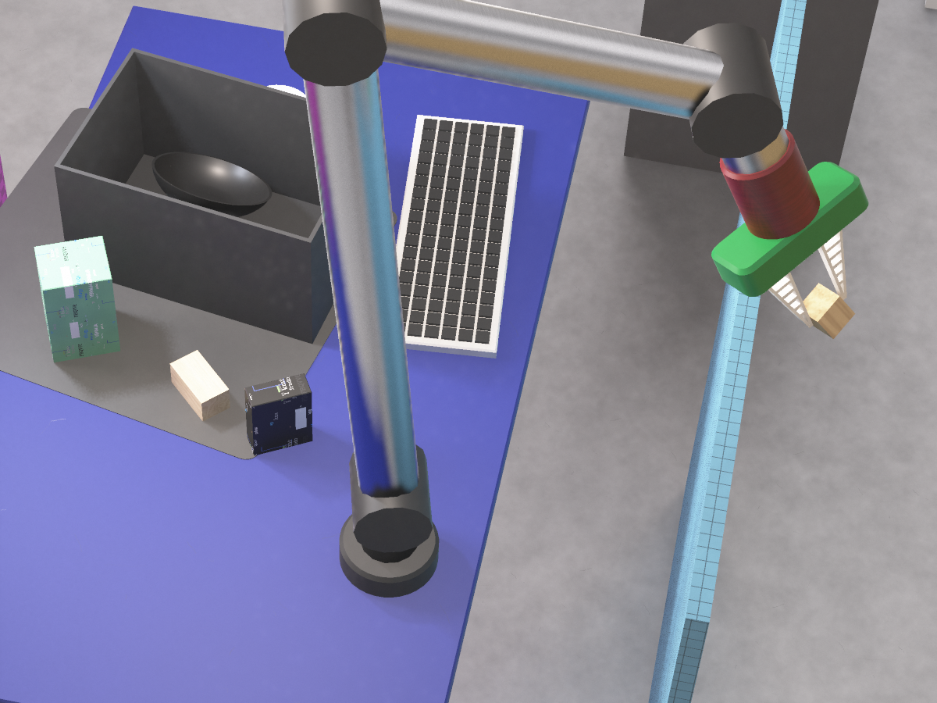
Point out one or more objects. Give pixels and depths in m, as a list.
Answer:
- block [200,385]: 2.480 m
- cube [828,311]: 2.110 m

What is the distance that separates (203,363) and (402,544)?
1.151 feet

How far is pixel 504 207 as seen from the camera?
8.827 ft

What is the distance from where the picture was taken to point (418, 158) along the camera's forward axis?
107.49 inches

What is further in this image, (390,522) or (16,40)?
(16,40)

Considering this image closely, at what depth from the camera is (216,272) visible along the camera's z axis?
2527mm

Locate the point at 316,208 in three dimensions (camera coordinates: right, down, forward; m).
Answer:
(-0.178, -0.168, 2.691)

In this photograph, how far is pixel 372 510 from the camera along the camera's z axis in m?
2.250

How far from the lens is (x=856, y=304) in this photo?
12.158 feet

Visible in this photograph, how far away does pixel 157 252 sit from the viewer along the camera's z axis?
2538 mm

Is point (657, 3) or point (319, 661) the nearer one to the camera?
point (319, 661)

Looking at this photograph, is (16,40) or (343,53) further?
(16,40)

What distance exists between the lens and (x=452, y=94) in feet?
9.272

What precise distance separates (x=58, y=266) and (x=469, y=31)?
2.618ft

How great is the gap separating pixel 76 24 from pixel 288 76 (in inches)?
51.76

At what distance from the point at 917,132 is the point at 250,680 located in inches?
81.40

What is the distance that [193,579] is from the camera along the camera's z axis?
236.2 cm

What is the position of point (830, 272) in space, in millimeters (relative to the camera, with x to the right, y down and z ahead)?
(333, -73, 2112)
